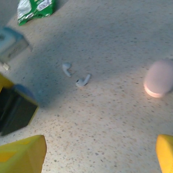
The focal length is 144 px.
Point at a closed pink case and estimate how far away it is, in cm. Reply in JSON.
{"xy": [161, 77], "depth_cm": 20.8}
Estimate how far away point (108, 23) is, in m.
0.312
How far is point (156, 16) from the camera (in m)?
0.284
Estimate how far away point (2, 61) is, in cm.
16.6
